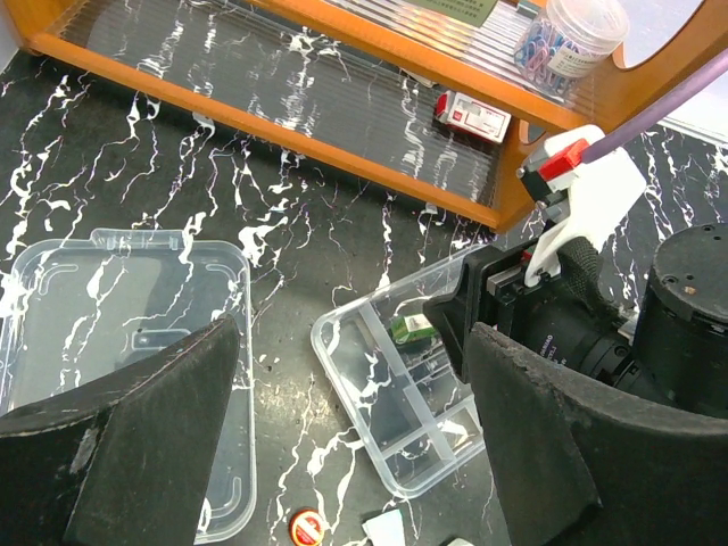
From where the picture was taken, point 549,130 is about 0.332 meters away.
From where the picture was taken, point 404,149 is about 0.485 meters away.
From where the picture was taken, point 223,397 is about 0.136 meters away.
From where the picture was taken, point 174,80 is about 0.442 meters away.
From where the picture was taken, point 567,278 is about 0.229 meters away.
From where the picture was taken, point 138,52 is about 0.443 meters away.
